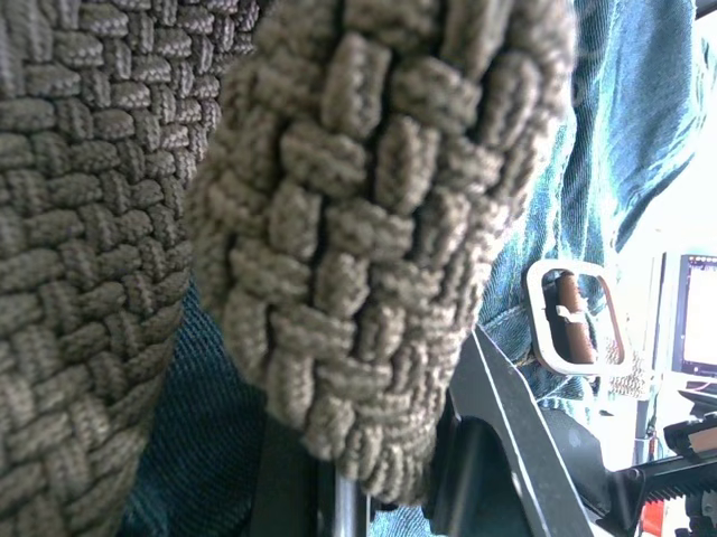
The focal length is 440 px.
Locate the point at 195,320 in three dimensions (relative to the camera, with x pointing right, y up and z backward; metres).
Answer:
(-0.030, -0.010, -0.081)

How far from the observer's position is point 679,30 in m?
0.272

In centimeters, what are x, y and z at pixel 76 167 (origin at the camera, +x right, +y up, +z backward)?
(-4.4, 1.5, -6.8)

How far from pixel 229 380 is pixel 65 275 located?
33 mm

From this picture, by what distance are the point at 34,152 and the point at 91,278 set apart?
20mm

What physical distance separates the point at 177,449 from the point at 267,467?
1.07 inches

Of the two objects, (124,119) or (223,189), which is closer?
(223,189)

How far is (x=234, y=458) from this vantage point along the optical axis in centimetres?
8.3

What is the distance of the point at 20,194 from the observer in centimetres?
6.2

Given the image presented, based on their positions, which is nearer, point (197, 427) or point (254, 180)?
point (254, 180)

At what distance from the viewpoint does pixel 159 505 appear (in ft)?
0.245

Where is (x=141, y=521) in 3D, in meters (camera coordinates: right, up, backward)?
(-0.036, -0.043, -0.072)

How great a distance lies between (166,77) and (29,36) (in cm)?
2.0

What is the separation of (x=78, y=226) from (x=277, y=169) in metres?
0.040

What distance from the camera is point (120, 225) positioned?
0.072m

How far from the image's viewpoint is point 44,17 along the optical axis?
0.064 meters

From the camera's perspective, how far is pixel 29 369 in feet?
0.199

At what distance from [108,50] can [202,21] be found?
0.019 m

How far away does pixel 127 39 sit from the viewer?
0.240ft

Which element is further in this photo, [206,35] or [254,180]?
[206,35]

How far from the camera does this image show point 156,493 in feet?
0.244
